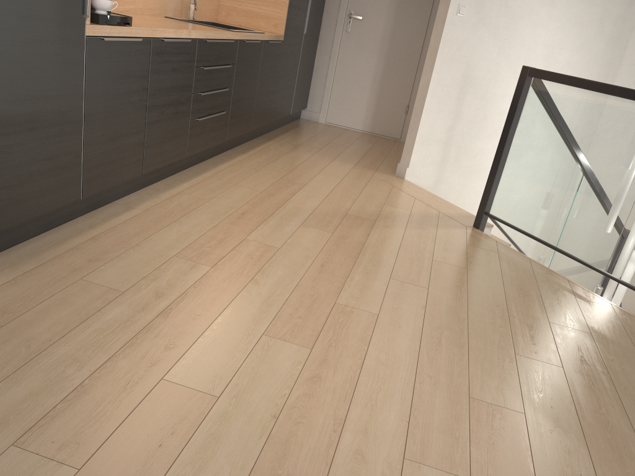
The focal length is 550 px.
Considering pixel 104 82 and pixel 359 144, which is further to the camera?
pixel 359 144

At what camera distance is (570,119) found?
116 inches

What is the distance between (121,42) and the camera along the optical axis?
2.42m

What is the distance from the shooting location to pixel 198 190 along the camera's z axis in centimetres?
318

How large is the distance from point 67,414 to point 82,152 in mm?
1308

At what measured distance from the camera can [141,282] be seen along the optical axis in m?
2.09

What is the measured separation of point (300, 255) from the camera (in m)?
2.60

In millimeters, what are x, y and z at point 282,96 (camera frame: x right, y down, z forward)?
(-316, -1278, 4961)

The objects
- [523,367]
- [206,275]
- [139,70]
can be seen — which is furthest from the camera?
[139,70]

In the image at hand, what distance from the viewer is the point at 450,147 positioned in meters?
4.42

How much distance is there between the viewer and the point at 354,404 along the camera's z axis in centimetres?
165

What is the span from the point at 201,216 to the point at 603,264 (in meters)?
2.07

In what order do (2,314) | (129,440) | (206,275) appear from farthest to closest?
(206,275) > (2,314) > (129,440)

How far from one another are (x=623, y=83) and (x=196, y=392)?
5.15 m

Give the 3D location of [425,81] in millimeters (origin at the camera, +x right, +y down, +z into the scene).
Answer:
(803, -1161, 4079)

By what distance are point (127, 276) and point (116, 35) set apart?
1068mm

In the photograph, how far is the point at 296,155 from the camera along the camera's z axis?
14.4ft

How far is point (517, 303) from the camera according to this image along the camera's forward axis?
2.55 metres

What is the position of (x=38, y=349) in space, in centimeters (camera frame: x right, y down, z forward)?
(-82, 33, 162)

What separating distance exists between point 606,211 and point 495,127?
1.97 m

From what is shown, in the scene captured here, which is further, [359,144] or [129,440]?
[359,144]

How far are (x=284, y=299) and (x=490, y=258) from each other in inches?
54.9

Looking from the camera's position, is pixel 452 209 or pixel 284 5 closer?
pixel 452 209
